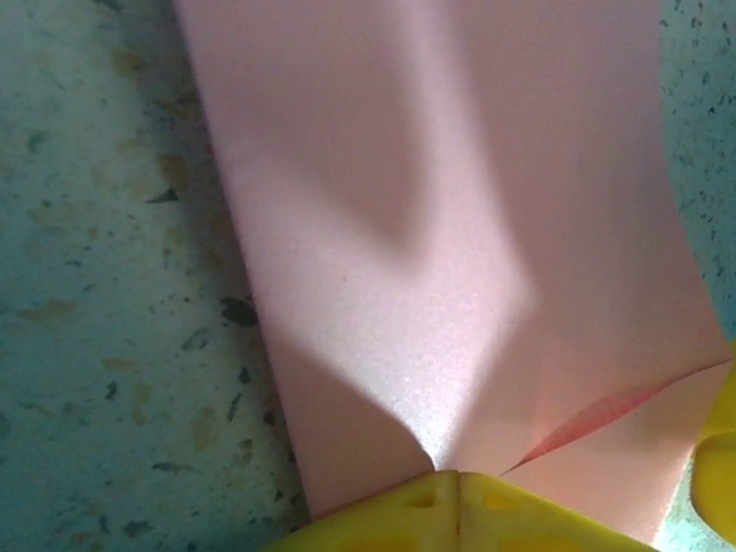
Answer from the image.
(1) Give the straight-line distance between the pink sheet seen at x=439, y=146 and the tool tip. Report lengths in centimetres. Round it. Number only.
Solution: 6
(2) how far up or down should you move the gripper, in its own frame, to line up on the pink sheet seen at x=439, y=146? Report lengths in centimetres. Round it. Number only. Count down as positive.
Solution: -6
